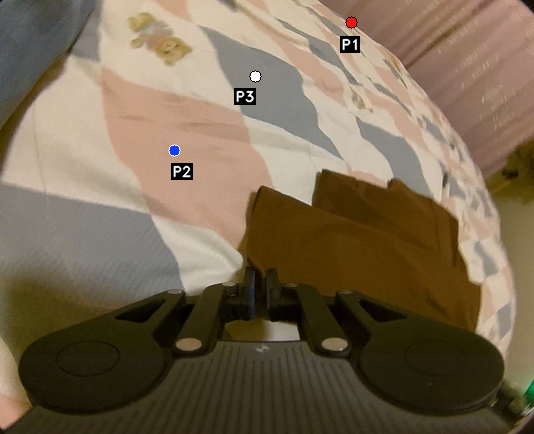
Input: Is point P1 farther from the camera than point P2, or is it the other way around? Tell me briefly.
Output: Point P1 is deeper.
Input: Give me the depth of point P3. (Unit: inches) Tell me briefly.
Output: Maybe 9.2 in.
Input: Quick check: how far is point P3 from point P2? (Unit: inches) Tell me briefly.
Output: About 5.3 in.
